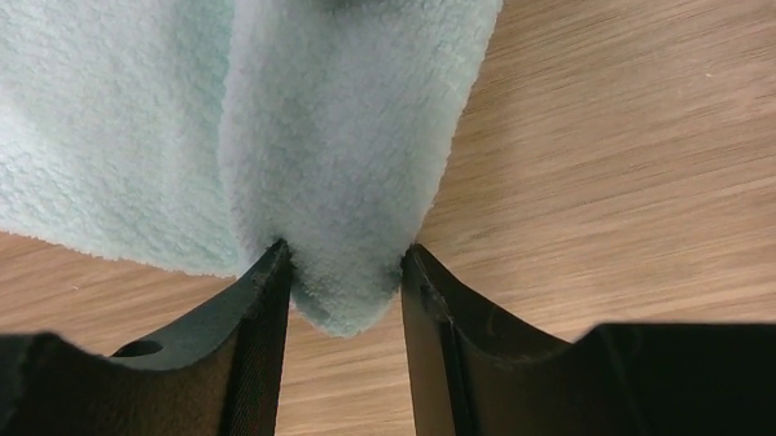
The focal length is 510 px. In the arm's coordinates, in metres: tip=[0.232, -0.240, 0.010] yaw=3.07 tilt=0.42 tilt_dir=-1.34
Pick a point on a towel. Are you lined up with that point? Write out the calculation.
Towel: pixel (161, 105)
Where the gripper would land: (351, 253)
Error right in the picture ≈ -0.042 m
Error up in the picture ≈ 0.048 m
Picture right, in the arm's axes = (cos(yaw), sin(yaw)) = (cos(3.07), sin(3.07)) = (-0.997, 0.072)
Picture up, in the arm's axes = (-sin(yaw), cos(yaw)) = (-0.072, -0.997)
Move = error right * picture right + error up * picture up = -0.042 * (-0.997, 0.072) + 0.048 * (-0.072, -0.997) = (0.038, -0.051) m
Goal = tip + move = (0.232, -0.240) + (0.038, -0.051) = (0.270, -0.291) m
Length of the move = sqrt(0.038^2 + (-0.051)^2) = 0.064 m
Lined up (within 0.02 m)? 0.064 >= 0.02, so no
